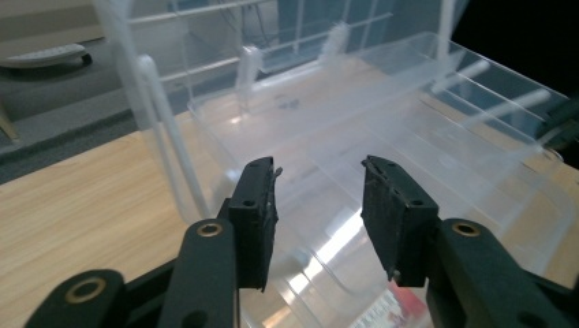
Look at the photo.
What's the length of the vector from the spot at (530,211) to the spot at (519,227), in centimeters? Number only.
4.3
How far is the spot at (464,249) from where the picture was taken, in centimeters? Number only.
6.2
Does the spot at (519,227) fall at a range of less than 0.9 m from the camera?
Yes
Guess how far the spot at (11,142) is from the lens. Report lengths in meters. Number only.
1.179
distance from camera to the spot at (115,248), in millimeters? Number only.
329
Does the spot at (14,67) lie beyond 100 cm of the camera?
Yes
